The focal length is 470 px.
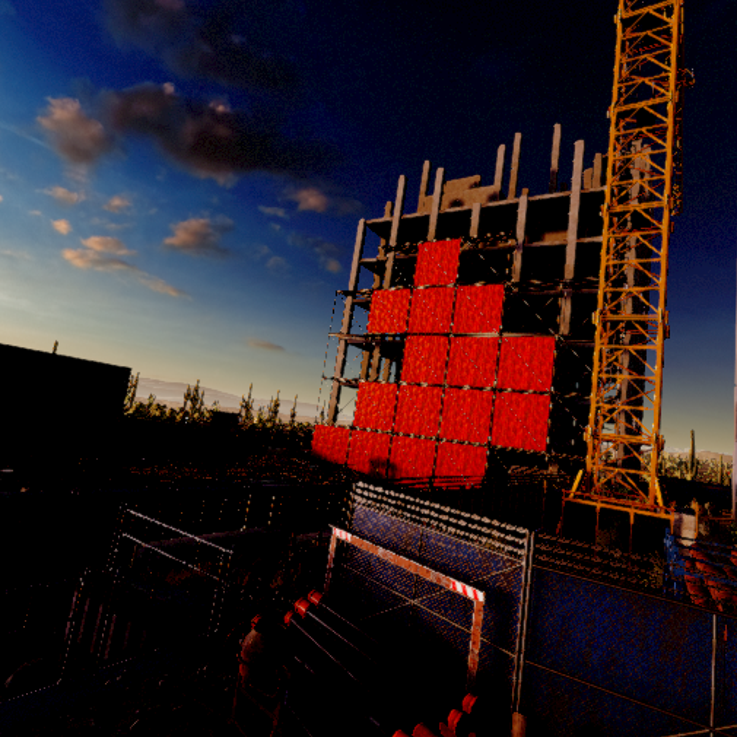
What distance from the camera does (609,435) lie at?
18269 mm

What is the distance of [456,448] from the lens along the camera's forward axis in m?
33.5

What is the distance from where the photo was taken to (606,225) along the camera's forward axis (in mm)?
19793

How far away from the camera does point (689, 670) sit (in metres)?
4.79

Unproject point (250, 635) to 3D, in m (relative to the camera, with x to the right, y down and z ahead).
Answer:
(-1.30, 3.04, 5.51)

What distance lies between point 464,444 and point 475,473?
2153 millimetres

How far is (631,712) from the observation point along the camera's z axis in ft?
16.5

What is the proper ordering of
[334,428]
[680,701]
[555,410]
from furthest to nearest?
1. [334,428]
2. [555,410]
3. [680,701]

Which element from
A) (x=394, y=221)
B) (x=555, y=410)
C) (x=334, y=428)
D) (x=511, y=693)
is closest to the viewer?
(x=511, y=693)

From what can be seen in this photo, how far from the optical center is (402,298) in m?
38.7

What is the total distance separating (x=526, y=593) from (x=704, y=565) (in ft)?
24.6

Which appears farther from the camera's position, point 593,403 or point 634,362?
point 634,362

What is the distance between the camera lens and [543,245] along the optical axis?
34.9m

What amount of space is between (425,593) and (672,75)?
24.0 metres

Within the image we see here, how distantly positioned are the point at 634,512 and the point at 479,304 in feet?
68.2

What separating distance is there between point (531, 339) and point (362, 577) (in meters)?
26.7

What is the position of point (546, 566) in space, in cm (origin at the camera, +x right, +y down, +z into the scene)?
(227, 249, 574)

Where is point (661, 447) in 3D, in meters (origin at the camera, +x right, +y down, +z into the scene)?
(11.40, 3.03, 17.16)

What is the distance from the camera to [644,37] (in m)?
22.0

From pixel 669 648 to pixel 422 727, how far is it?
295 cm

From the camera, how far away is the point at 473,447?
32787 mm

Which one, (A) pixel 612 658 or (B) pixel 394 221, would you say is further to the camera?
(B) pixel 394 221

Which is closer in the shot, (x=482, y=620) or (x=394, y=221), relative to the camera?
(x=482, y=620)
